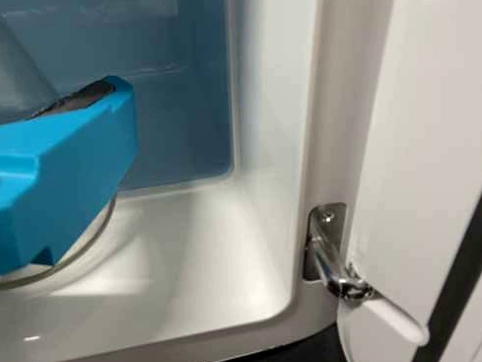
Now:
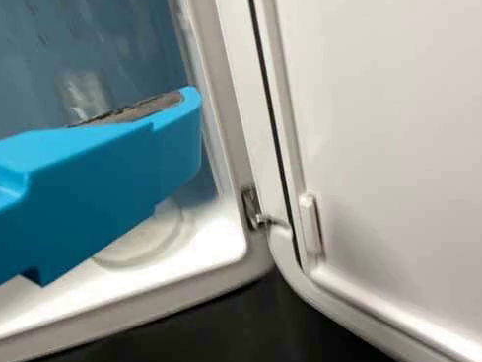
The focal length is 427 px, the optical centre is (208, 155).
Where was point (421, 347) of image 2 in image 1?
out of view
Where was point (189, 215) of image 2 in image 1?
[180, 194]
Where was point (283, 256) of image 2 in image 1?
[370, 351]
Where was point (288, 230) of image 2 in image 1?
[412, 328]
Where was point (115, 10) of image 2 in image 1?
out of view
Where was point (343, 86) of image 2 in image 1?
out of view
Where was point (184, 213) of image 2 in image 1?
[172, 188]
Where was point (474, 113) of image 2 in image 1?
out of view
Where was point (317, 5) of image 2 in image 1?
out of view
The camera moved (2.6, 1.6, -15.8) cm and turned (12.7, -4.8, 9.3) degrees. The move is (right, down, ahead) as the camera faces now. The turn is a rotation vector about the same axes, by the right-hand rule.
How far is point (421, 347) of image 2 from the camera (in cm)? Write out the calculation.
Same point in image 1: out of view, so can't triangulate
Depth by eye ≈ 20.7 cm
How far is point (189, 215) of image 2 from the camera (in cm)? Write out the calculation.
Same point in image 1: (180, 194)
Lens distortion: small
With the camera's turn undone = (180, 194) rotated by (-12.7, 4.8, -9.3) degrees = (230, 294)
Shift in y = 294 − 215 = 79 px
Pixels from centre = 294 − 155 = 139 px
Depth = (focal length × move down − pixels from centre × move ahead) ÷ shift = (427 × 1.6 − 139 × (-15.8)) ÷ 79 = (683.2 − (-2196.2)) ÷ 79 = 2879.4 ÷ 79 = 36.4 cm
